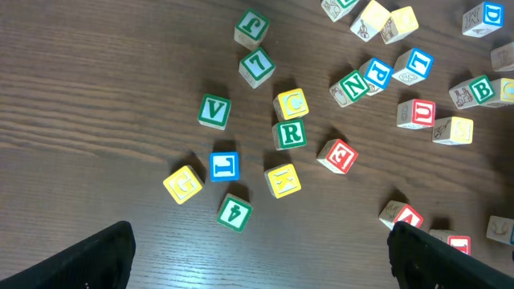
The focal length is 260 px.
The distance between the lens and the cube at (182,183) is 27.1 centimetres.
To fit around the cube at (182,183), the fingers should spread 3.3 centimetres.
